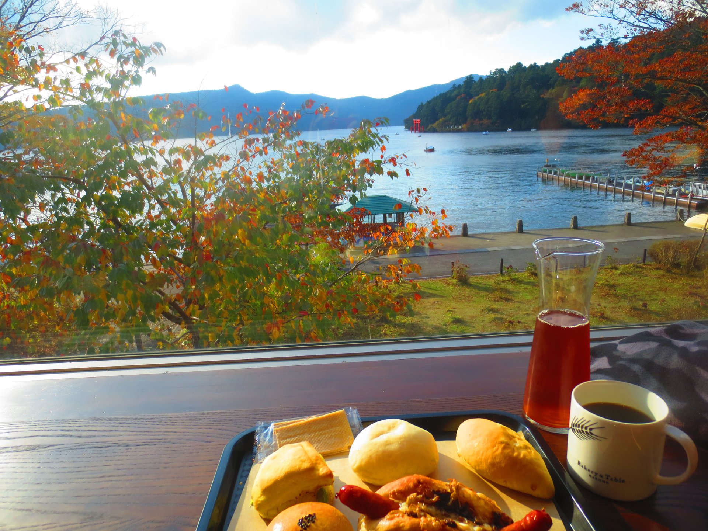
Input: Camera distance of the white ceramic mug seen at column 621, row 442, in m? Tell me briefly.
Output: Roughly 0.392 meters from the viewpoint.
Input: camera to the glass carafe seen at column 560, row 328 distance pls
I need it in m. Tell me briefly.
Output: I'd estimate 0.486 meters.
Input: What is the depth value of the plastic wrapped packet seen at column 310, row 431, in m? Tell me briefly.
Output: 0.482 meters or so.
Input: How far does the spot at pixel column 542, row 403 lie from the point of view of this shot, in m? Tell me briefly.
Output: Close to 0.496 meters.
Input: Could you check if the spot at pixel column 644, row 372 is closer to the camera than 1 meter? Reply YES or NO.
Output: YES
